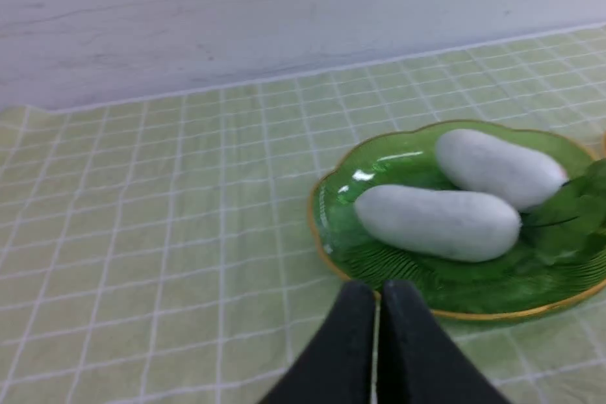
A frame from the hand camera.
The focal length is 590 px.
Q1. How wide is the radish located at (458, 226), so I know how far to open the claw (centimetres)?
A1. Around 4.8 centimetres, I'd say.

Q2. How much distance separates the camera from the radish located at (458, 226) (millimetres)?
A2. Estimated at 417 millimetres.

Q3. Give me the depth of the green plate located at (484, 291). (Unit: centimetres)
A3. It's about 42.3 centimetres away.

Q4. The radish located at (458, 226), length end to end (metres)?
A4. I'd say 0.123 metres.

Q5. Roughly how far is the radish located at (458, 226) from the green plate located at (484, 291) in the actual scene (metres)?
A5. It comes to 0.051 metres.

